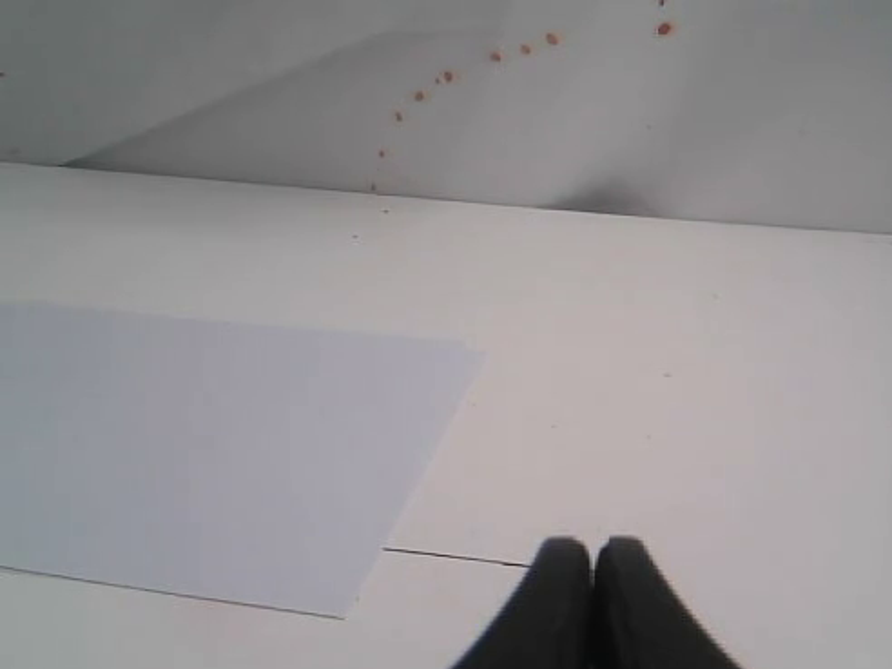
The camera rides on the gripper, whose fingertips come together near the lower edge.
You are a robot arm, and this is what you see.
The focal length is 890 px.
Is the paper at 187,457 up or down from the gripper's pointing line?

down

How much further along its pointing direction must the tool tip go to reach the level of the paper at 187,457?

290 mm

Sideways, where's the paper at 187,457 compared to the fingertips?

left by 183 mm

